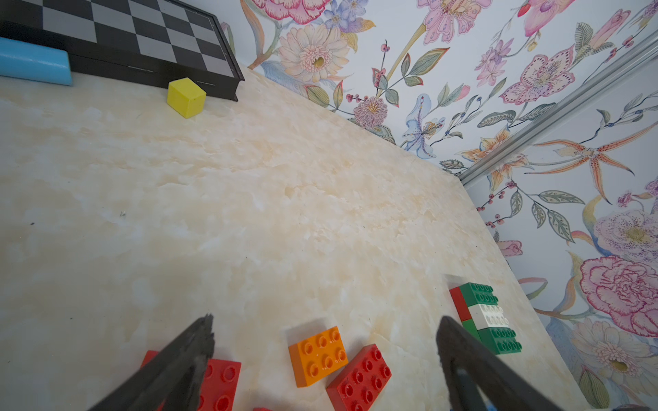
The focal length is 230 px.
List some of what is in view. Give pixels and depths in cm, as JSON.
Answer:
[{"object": "loose orange brick", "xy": [317, 355], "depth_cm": 20.8}]

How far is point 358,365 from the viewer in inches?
8.82

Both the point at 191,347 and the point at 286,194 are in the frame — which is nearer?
the point at 191,347

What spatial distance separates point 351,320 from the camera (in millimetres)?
269

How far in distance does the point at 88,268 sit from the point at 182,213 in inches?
2.99

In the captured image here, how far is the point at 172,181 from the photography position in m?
0.24

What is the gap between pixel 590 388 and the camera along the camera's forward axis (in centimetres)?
49.9

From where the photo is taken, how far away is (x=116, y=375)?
15.2 centimetres

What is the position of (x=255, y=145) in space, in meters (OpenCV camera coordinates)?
(-0.103, -0.076, 0.339)

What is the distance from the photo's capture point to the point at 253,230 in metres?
0.26

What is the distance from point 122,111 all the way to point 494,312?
22.19 inches

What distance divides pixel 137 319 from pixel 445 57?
2.108ft

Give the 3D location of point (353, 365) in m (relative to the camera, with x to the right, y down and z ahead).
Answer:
(0.027, 0.153, 0.227)

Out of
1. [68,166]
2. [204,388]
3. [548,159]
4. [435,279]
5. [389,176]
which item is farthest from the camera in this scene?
[548,159]

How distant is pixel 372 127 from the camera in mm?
620

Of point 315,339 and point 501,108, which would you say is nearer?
point 315,339

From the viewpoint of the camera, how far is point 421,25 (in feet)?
1.48

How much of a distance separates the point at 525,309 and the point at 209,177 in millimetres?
690
